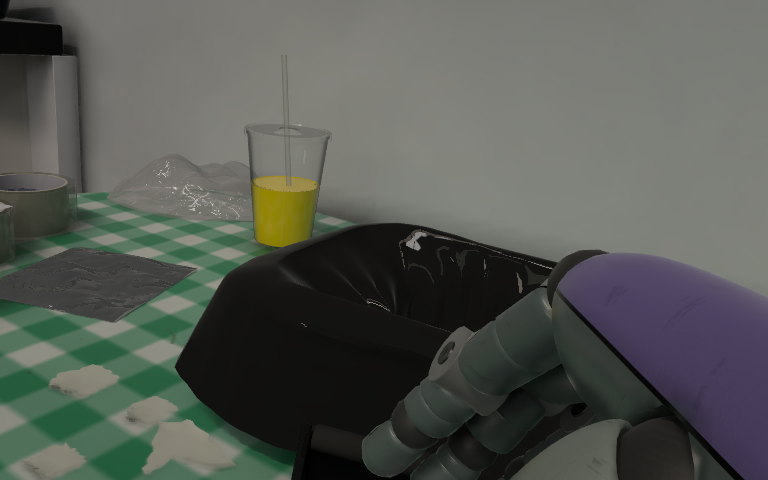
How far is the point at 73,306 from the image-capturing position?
55.1 centimetres

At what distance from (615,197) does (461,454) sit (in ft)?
1.93

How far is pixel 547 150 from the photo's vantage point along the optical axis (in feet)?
2.42

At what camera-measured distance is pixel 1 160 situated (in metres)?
1.15

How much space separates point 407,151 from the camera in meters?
0.82

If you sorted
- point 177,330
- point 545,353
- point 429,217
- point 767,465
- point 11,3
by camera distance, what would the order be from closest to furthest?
point 767,465 < point 545,353 < point 177,330 < point 429,217 < point 11,3

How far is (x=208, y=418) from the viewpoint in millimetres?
419

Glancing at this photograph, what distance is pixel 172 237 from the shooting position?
0.74 m

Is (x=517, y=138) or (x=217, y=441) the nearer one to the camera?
(x=217, y=441)

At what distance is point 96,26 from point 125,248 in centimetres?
50.0

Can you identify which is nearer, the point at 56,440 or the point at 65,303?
the point at 56,440

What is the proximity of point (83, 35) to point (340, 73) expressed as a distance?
1.535 feet

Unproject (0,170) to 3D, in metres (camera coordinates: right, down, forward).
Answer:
(-0.653, -0.118, 1.153)

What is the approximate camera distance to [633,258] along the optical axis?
0.374ft

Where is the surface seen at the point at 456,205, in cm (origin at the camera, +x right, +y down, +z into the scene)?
(8.6, -4.1, 80.3)

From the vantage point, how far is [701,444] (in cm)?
7.2

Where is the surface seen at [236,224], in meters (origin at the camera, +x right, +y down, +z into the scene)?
(-0.175, -0.018, 0.805)

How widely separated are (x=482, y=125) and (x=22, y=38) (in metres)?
0.69

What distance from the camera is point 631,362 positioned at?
0.09 m

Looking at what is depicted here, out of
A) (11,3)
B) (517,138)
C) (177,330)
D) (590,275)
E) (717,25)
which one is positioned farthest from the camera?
(11,3)

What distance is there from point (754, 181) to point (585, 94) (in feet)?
0.60

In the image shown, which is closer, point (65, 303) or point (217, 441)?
point (217, 441)

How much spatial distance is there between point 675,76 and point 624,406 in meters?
0.65
